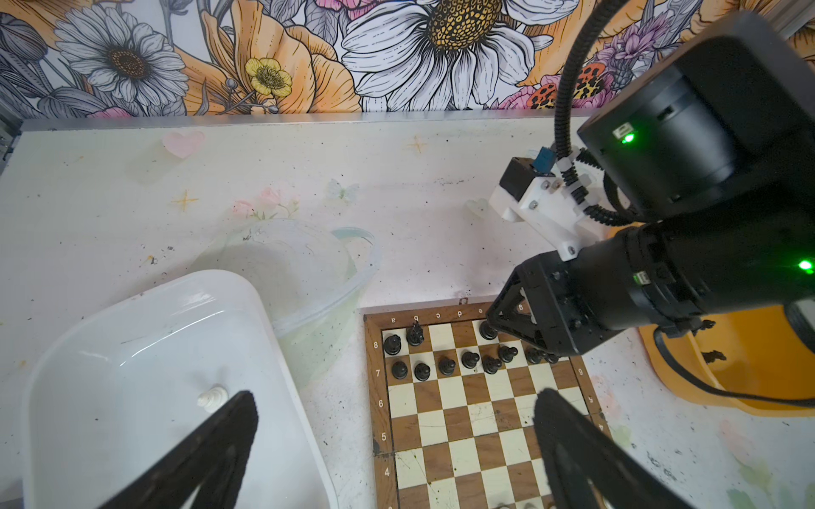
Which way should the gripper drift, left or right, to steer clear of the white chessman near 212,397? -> Right
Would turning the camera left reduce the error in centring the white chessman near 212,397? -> Yes
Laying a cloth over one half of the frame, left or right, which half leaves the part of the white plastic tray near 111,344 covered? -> Left
